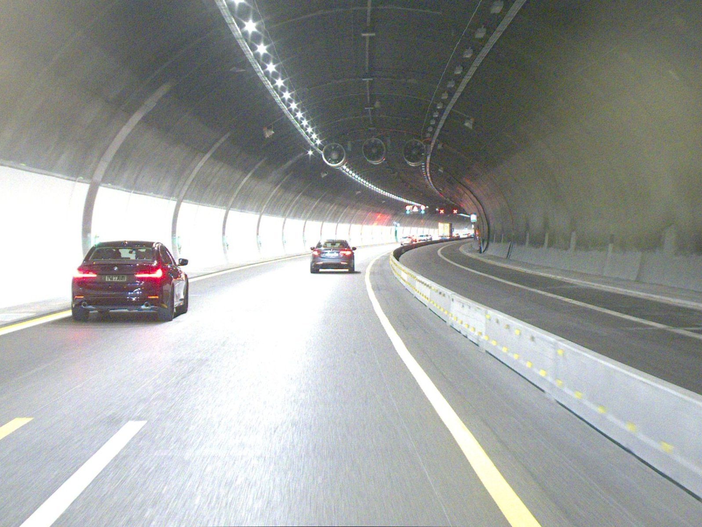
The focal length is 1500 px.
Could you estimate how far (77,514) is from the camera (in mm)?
8364

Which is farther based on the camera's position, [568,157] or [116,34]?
[568,157]

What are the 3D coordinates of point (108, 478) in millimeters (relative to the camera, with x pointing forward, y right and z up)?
(9537, -1541, -1359)

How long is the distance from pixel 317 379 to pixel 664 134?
28.0m

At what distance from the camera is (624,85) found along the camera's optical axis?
4178 centimetres

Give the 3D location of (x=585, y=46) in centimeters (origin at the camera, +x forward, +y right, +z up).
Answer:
(4067, 633, 580)

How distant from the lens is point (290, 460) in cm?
1040

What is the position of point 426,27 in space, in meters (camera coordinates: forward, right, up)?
(47.79, 2.39, 7.45)

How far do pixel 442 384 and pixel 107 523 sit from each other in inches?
310

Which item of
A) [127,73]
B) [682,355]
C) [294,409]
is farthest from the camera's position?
[127,73]

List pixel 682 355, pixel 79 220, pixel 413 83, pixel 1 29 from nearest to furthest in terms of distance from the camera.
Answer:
pixel 682 355 < pixel 1 29 < pixel 79 220 < pixel 413 83

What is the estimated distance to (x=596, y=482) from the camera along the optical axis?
9.48m

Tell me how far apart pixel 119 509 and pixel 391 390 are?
6.79m

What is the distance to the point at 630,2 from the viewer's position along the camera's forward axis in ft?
110

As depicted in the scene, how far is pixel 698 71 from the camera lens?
3441 cm

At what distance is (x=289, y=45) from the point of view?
48.1 meters

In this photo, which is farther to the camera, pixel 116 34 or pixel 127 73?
pixel 127 73

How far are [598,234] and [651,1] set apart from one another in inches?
1106

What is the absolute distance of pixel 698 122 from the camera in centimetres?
3793

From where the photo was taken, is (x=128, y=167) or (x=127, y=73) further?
(x=128, y=167)

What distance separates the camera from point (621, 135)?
47889 millimetres

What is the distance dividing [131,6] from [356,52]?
23.7 metres

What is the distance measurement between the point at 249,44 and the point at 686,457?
36.2m
